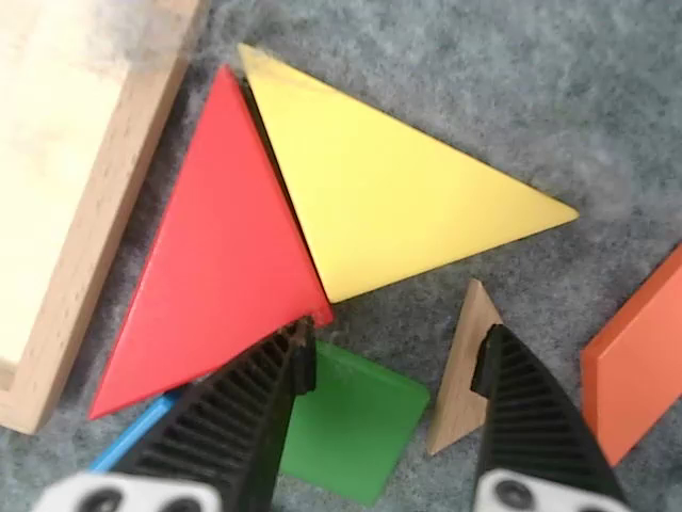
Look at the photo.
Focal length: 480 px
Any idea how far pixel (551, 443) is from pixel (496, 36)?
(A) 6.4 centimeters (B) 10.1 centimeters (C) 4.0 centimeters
(B) 10.1 centimeters
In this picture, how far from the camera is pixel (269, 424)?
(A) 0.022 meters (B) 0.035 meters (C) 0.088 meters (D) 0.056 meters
(C) 0.088 meters
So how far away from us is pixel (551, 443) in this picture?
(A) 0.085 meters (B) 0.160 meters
(A) 0.085 meters
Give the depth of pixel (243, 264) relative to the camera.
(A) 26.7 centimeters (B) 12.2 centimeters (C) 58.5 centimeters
(B) 12.2 centimeters
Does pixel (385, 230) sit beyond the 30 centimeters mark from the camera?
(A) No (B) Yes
(A) No
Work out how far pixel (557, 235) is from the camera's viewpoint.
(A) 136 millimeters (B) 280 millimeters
(A) 136 millimeters
